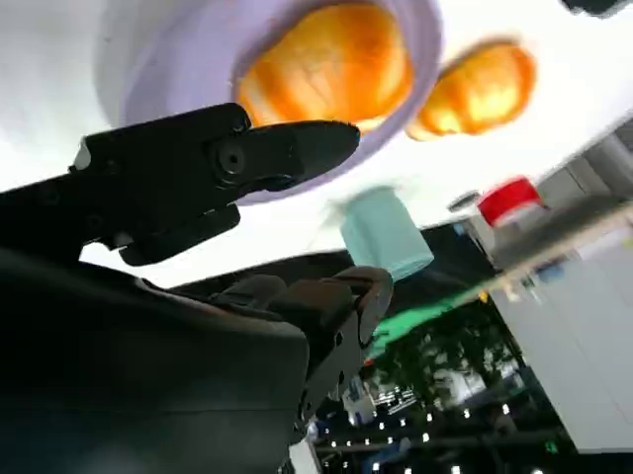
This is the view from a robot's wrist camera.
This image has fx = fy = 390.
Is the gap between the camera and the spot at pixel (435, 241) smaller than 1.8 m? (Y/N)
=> Y
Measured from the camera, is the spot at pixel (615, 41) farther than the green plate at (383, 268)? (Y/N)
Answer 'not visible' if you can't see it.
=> not visible
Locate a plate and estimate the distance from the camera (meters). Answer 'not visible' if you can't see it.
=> (159, 69), 0.200 m
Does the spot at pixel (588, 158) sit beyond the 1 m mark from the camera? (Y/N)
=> Y
